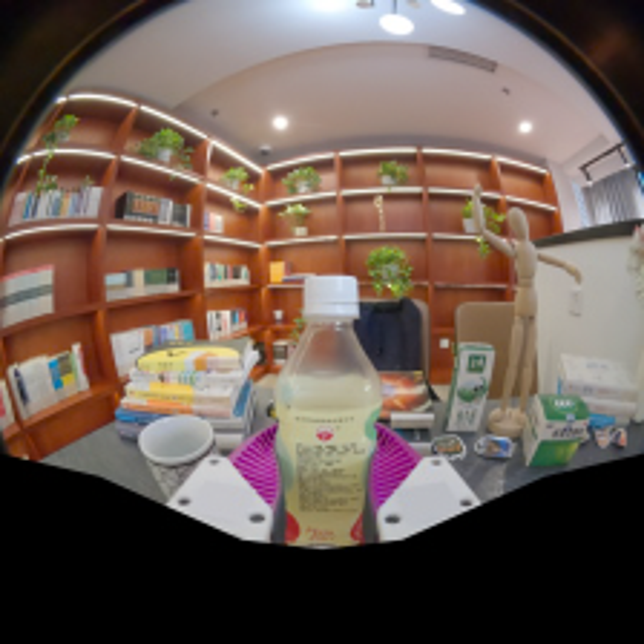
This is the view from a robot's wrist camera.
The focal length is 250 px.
Compute the norm of the vector from the spot at pixel <185, 162> to the cup at <176, 447>. -> 1.81 m
Camera distance of the cup at <176, 447>? -> 0.20 m
How far back from the lens is the spot at pixel <185, 162>? -> 1.26 m
